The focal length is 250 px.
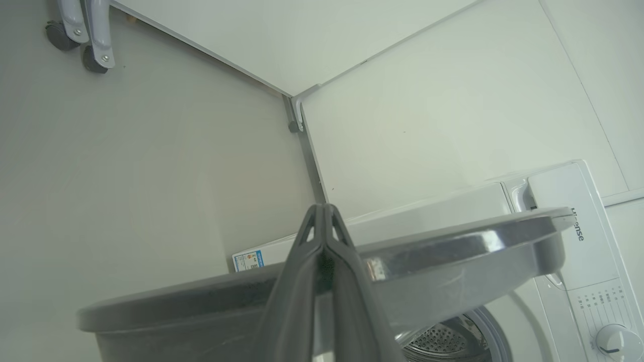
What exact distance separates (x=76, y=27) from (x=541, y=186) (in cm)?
102.8

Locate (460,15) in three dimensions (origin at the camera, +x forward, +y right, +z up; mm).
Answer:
(996, 577, 673)

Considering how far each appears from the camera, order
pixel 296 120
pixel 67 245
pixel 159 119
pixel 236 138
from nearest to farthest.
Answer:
pixel 67 245 → pixel 159 119 → pixel 236 138 → pixel 296 120

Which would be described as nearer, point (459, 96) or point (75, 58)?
point (75, 58)

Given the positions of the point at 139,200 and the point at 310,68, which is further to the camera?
the point at 310,68

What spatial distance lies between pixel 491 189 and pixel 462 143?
59.5cm

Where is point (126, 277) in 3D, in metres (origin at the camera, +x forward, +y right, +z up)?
(0.508, -0.417, -0.217)

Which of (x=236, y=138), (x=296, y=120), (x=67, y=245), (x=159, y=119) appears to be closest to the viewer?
(x=67, y=245)

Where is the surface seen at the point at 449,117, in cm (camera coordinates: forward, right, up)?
(99.3, 52.1, 23.9)

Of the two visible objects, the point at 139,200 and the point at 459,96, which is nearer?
the point at 139,200

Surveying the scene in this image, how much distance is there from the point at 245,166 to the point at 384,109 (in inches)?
26.65

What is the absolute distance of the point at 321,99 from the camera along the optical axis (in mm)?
1336

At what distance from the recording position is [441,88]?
101.6 centimetres

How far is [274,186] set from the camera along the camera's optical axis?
1119 mm

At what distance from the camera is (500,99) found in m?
0.905

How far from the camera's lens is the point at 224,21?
0.793 m

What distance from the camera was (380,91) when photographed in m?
1.164

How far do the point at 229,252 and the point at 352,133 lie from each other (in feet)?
2.551

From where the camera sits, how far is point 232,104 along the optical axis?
1.062 metres

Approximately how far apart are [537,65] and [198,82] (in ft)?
4.113

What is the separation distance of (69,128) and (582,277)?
102.7 cm

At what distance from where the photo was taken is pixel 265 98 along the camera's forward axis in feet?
4.441

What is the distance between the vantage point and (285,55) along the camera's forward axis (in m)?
1.045
